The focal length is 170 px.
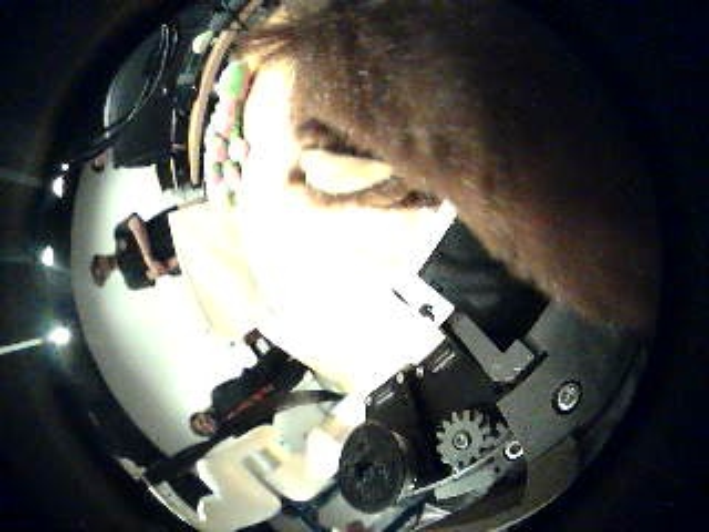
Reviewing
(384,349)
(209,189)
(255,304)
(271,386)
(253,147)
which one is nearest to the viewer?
(384,349)

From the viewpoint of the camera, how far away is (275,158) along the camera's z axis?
172mm

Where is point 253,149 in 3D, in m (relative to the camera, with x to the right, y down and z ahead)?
(-0.148, -0.172, 0.202)

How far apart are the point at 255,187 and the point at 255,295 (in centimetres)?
25.7

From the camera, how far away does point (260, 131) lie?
0.176m

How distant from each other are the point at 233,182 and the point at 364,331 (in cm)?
34.4

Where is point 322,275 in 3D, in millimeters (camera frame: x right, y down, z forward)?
(-32, 16, 192)

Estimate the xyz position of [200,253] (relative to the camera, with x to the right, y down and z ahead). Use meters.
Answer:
(-0.331, -0.018, 0.290)

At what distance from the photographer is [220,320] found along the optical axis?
0.981 feet

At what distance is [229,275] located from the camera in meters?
0.331

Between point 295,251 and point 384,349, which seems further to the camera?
point 295,251

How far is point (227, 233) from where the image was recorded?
0.340 meters

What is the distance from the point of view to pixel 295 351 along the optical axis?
0.417m

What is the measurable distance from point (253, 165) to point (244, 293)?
0.281m

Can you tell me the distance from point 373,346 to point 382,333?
32 mm

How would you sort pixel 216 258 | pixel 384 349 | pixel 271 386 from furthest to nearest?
1. pixel 271 386
2. pixel 216 258
3. pixel 384 349

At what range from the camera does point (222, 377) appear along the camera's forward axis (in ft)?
5.713

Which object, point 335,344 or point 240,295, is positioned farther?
point 240,295

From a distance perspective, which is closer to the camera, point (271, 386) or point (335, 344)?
point (335, 344)

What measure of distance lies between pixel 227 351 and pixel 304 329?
8.989 ft

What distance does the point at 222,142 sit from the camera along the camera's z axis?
0.185 m

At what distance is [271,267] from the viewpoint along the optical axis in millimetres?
294

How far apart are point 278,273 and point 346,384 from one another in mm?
250
